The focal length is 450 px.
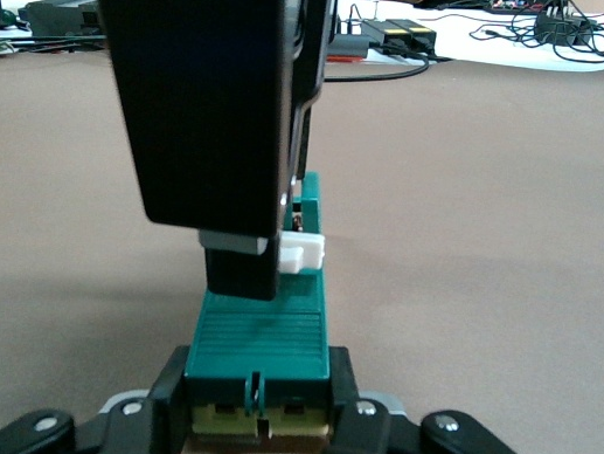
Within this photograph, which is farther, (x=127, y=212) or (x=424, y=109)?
(x=424, y=109)

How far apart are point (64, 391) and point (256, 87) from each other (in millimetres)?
138

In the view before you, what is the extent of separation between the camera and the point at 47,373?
0.541 feet

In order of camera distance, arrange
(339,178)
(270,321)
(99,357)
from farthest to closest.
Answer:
(339,178)
(99,357)
(270,321)

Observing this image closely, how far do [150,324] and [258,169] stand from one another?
0.404 ft

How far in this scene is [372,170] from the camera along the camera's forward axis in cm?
31.6

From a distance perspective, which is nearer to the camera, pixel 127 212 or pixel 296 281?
pixel 296 281

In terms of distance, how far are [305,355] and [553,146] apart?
317mm

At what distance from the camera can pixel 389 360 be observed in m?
0.175

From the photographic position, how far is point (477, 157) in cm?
34.0

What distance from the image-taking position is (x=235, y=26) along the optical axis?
74 mm

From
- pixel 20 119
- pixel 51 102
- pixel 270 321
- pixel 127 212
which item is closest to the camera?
pixel 270 321

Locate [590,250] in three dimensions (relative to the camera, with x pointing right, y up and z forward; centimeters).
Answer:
(15.3, -1.3, 24.0)

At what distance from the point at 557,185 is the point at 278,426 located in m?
0.259

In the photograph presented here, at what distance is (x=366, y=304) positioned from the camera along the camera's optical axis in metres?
0.200

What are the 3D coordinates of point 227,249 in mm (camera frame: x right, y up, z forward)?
(-19, -6, 114)

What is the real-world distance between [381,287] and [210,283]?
10.1cm

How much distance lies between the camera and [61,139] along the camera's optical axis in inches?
13.81

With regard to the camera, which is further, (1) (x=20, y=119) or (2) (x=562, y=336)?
(1) (x=20, y=119)

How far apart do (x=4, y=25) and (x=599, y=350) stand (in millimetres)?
929

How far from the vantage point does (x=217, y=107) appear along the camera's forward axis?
8.3 centimetres

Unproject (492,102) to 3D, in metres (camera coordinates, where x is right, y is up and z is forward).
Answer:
(0.193, 0.126, 0.457)

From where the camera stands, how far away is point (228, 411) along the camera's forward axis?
13.7 cm
